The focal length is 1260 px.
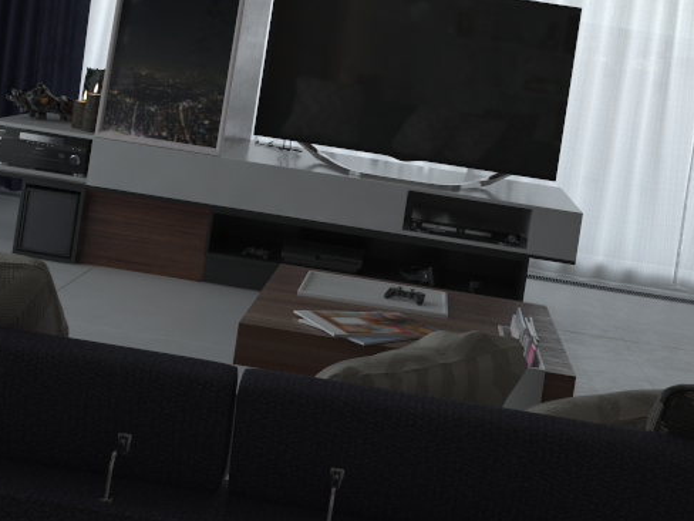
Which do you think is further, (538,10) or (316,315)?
(538,10)

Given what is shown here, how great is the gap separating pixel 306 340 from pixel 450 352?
1.21 m

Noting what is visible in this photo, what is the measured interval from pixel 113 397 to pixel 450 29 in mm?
3539

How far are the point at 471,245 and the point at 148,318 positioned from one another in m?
1.28

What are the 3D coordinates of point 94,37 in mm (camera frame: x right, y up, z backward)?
(-1305, 1142, -6434)

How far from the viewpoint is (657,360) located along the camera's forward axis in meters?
4.86

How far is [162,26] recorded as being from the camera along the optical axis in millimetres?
4859

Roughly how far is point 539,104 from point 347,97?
0.77 meters

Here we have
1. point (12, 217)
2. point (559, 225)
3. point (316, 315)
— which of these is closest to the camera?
point (316, 315)

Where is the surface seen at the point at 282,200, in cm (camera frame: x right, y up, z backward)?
(-25, 23, -490)

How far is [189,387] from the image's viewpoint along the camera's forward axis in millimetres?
1636

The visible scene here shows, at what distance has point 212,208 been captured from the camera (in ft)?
16.2

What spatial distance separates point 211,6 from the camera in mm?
4837

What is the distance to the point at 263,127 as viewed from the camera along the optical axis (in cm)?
507

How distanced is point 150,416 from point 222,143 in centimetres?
330

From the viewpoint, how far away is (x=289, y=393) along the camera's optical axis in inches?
64.3

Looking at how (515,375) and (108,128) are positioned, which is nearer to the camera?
(515,375)

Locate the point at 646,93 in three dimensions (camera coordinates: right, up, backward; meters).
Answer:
(1.51, 0.83, -6.25)

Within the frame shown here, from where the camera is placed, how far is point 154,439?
1.67 meters

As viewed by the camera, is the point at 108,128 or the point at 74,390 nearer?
the point at 74,390

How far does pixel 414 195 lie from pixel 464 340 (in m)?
3.48

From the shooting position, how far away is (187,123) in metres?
4.90

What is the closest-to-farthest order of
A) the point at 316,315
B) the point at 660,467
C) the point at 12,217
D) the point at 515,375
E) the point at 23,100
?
1. the point at 660,467
2. the point at 515,375
3. the point at 316,315
4. the point at 23,100
5. the point at 12,217
